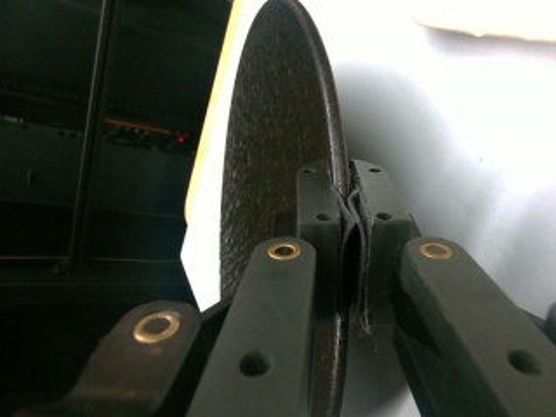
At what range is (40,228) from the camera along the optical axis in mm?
1088

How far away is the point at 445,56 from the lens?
0.415ft

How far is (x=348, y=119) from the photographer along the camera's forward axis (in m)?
0.17

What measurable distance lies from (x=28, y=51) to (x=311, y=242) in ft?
5.76

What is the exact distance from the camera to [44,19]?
1376mm

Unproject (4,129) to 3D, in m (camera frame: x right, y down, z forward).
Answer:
(-0.762, -0.222, 1.121)

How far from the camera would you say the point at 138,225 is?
1.15m

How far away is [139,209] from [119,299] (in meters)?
0.27

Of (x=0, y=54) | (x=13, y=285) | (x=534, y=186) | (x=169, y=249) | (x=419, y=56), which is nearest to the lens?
(x=534, y=186)

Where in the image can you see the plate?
(282,157)

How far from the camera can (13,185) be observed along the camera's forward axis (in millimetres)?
1092

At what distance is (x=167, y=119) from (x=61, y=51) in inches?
18.09

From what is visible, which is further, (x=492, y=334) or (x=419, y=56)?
(x=419, y=56)

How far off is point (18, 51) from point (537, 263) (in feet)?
5.89

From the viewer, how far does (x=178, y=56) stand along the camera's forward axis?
4.839 feet

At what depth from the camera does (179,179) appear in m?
1.24

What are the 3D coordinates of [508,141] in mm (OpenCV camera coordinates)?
(67, -20, 104)
